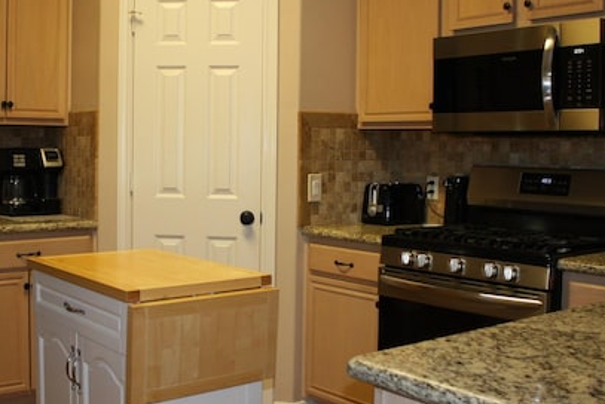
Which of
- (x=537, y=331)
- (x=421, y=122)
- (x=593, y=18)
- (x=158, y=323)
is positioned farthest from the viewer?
(x=421, y=122)

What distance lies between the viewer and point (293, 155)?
375cm

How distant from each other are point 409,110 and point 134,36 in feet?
4.56

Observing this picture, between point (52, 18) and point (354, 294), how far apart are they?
2087mm

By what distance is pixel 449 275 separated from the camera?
3.10 meters

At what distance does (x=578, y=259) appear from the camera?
9.17ft

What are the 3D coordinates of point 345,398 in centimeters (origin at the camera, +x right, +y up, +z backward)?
(19, -89, -360)

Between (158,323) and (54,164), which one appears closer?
(158,323)

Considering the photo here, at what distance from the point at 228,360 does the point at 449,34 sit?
1.99 m

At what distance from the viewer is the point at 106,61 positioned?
12.5 ft

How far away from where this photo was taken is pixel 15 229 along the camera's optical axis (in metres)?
3.56

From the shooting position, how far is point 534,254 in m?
2.82

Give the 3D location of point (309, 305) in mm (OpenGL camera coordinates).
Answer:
(33, -493, -3763)

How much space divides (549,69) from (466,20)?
528mm

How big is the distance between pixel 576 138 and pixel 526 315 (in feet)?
3.13

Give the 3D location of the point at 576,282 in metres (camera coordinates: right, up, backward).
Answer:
(0.93, -0.27, -2.76)

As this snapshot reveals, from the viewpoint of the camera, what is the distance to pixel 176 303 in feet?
6.62

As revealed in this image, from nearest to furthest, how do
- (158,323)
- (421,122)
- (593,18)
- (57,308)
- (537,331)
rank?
(537,331) < (158,323) < (57,308) < (593,18) < (421,122)

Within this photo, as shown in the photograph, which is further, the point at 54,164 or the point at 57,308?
the point at 54,164

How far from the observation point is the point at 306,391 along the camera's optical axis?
380cm

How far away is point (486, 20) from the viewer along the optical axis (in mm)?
3343

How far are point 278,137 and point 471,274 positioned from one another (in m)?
1.20

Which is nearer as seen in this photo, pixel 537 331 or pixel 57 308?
pixel 537 331
